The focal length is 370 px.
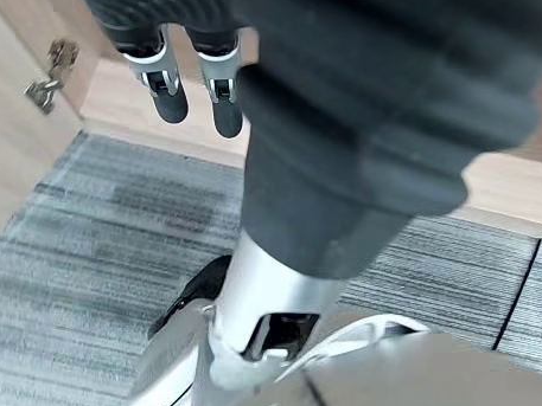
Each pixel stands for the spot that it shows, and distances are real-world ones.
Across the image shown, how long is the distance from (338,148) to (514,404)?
0.110 meters

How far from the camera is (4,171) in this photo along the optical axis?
483 mm

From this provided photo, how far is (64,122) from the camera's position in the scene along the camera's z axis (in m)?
0.554

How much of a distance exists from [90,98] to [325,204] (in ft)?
2.050

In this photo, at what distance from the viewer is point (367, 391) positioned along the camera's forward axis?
5.06 inches

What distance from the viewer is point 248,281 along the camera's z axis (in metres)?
0.087

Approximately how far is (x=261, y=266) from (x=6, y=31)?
1.504ft

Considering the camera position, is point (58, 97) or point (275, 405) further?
point (58, 97)

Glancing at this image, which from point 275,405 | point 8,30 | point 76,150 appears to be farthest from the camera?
point 76,150

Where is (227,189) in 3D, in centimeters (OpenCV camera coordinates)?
(-7.7, -2.3, 64.3)

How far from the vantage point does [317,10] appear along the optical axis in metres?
0.049

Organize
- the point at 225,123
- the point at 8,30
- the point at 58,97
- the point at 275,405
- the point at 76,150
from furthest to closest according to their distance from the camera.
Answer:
the point at 76,150 > the point at 58,97 > the point at 8,30 > the point at 225,123 > the point at 275,405

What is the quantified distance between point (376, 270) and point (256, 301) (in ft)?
1.903

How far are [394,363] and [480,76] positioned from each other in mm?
117

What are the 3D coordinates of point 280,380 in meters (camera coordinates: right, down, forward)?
(0.003, 0.068, 0.140)

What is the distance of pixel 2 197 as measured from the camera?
0.503m

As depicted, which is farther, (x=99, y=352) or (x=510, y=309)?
(x=510, y=309)

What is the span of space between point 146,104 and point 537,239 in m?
0.712

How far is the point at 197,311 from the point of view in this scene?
0.264 metres

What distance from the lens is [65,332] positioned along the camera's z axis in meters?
0.543

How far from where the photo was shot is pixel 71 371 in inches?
20.87

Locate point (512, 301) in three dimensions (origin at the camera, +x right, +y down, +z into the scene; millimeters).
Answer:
(409, 168, 650)

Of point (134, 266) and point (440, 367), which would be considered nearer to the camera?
point (440, 367)
